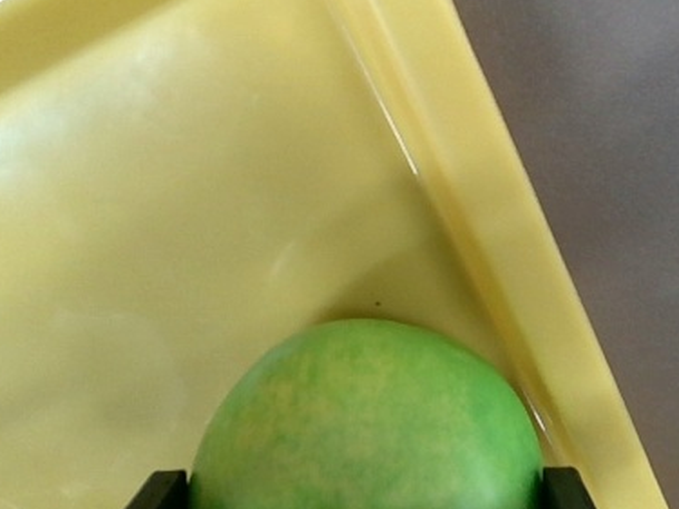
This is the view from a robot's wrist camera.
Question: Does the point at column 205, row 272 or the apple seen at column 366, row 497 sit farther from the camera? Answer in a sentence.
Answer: Measured from the camera, the farther of the point at column 205, row 272 and the apple seen at column 366, row 497 is the point at column 205, row 272.

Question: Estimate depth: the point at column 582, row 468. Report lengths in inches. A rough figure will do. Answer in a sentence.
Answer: Along the camera's viewing axis, the point at column 582, row 468 is 7 in out.

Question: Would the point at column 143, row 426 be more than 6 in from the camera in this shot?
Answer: Yes.

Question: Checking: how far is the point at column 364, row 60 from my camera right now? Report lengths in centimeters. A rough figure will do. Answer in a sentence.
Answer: Looking through the camera, the point at column 364, row 60 is about 15 cm away.

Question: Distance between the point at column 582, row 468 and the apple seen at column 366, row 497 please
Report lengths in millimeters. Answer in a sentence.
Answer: A straight line from the point at column 582, row 468 to the apple seen at column 366, row 497 would be 64 mm long.

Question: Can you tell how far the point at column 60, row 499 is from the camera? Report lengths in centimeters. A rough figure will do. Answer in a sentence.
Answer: In camera coordinates, the point at column 60, row 499 has a depth of 23 cm.

